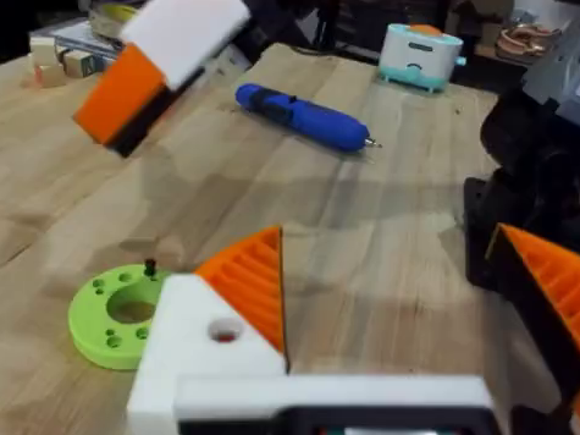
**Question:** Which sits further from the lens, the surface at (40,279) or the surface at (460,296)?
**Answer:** surface at (460,296)

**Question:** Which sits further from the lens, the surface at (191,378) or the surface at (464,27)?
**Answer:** surface at (464,27)

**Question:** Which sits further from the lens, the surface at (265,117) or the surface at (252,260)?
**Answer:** surface at (265,117)

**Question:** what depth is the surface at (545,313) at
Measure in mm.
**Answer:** 165

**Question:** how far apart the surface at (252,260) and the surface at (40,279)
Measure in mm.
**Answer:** 270

